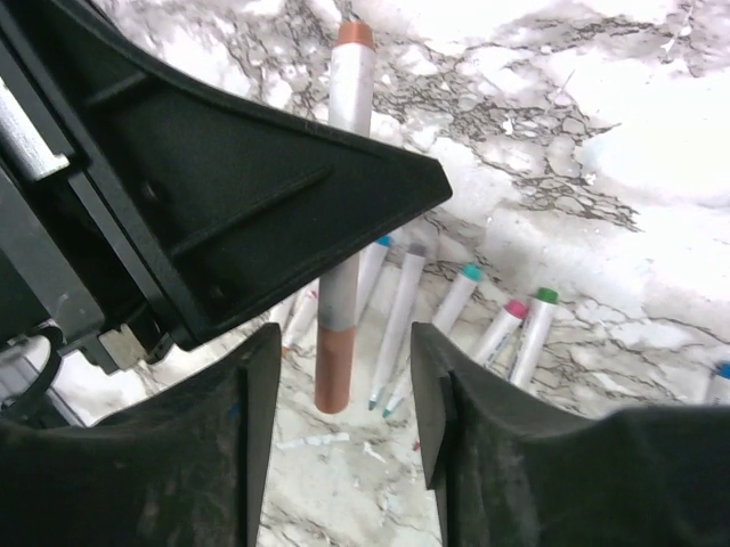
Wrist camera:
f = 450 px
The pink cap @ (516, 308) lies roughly 138 millimeters from the fingertips.
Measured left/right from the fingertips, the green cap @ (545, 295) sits 106 millimeters to the right.
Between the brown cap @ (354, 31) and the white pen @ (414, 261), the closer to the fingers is the brown cap.
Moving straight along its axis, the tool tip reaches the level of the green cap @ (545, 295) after 66 millimeters.
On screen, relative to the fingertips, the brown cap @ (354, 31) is higher.
